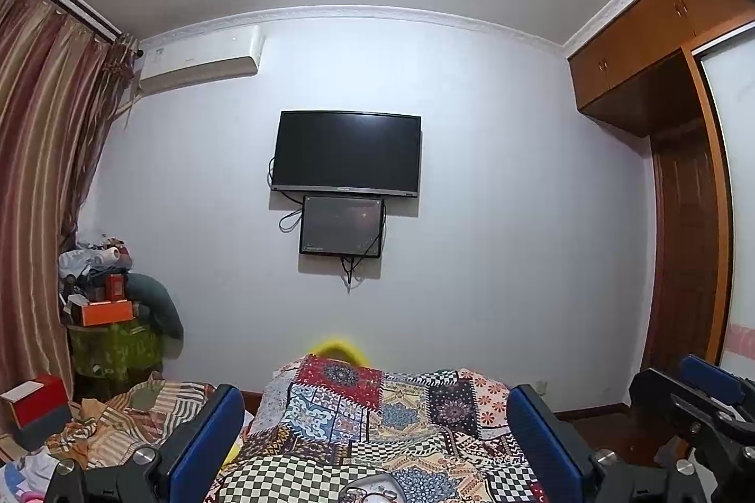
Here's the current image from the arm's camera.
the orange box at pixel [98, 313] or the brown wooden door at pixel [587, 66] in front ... orange box
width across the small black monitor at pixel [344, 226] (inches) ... 15
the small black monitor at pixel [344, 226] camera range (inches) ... 60
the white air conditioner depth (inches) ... 52
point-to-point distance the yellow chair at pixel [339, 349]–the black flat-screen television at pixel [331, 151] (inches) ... 39
